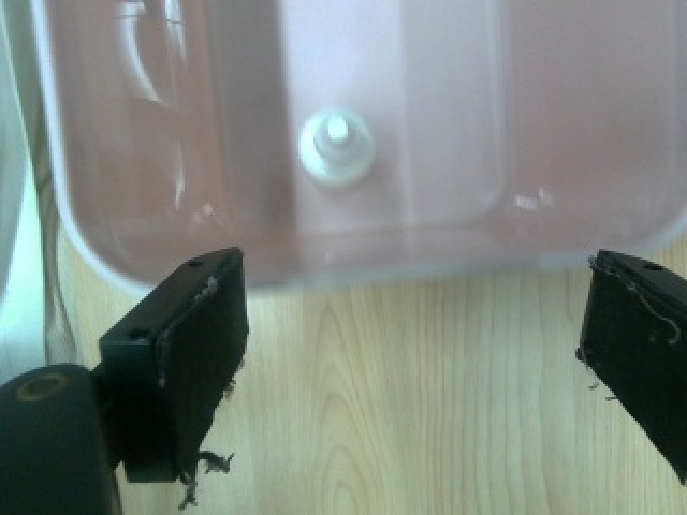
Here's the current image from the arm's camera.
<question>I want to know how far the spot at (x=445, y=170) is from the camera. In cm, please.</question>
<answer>Its depth is about 23.4 cm.</answer>
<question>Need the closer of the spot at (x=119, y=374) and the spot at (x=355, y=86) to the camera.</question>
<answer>The spot at (x=119, y=374) is nearer the lens.</answer>
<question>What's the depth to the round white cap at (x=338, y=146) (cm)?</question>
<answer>Maybe 23.2 cm.</answer>
